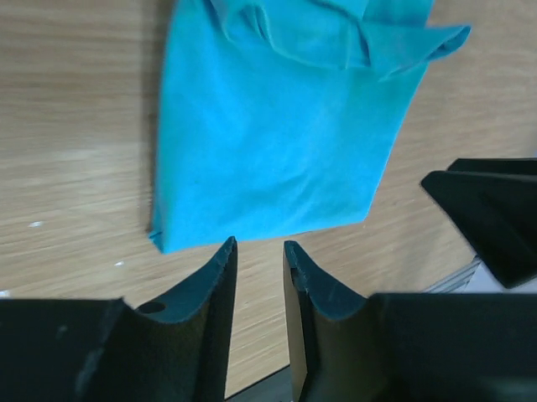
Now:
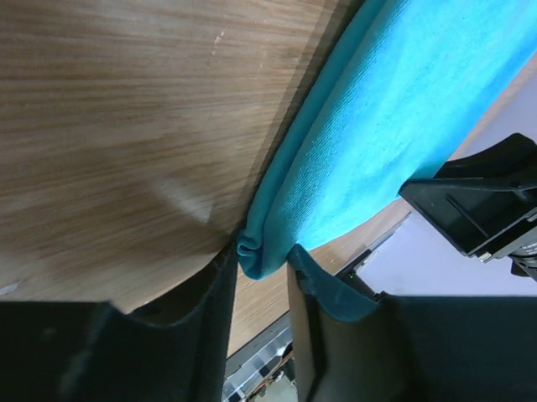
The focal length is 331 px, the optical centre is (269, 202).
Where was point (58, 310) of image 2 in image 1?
on the gripper
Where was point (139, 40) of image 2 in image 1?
[66, 120]
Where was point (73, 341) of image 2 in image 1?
on the gripper
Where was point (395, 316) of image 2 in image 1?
on the gripper
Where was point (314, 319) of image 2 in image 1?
on the gripper
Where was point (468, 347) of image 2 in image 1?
on the gripper
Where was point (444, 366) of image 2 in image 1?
on the gripper
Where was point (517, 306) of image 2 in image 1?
on the gripper
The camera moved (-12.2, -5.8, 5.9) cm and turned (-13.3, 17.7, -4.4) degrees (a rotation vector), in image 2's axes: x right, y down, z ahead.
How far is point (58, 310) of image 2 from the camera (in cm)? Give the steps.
Same point in image 1: it moves with the camera, so can't triangulate
Depth ≈ 3.3 cm
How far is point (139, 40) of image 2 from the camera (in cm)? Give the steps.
Same point in image 1: (66, 120)
Lens distortion: small
With the camera's turn undone = (66, 120) rotated by (13.3, -17.7, 4.4) degrees = (-142, -41)
Parallax in x = -142 − 139 = -281 px
Pixels from centre = -142 − 269 = -411 px
Depth = (focal length × move right − pixels from centre × move ahead) ÷ parallax = (331 × (-12.2) − (-411) × 5.9) ÷ (-281) = (-4038.2 − (-2424.9)) ÷ (-281) = -1613.3 ÷ (-281) = 5.7 cm
